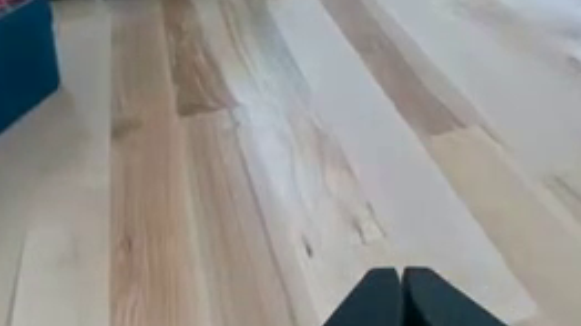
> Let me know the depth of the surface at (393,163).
Estimated at 42.5 centimetres.
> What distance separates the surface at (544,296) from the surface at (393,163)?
Around 13.4 centimetres.
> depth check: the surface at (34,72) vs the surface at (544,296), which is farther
The surface at (34,72) is farther.
